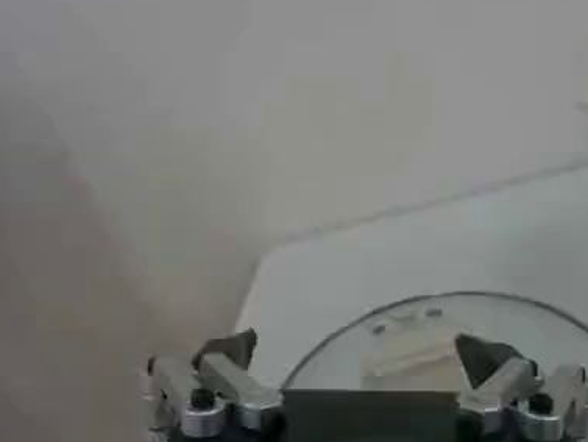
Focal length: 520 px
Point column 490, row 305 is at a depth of 47.1 cm.
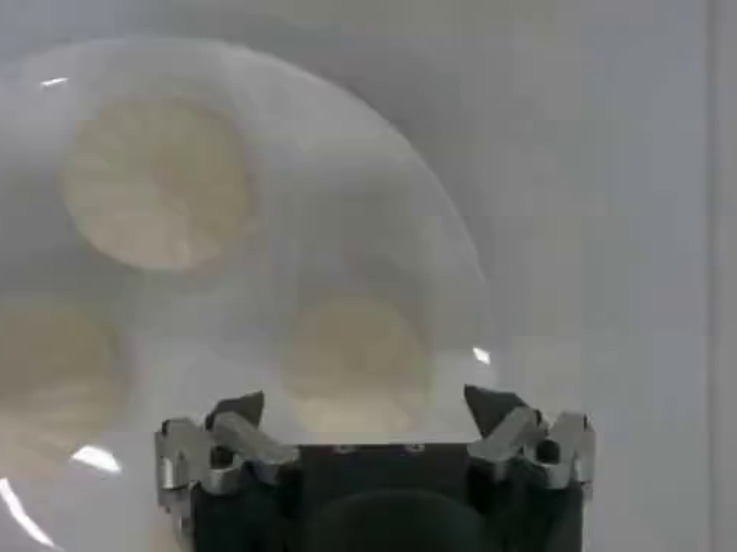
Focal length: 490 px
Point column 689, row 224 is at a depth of 33.9 cm.
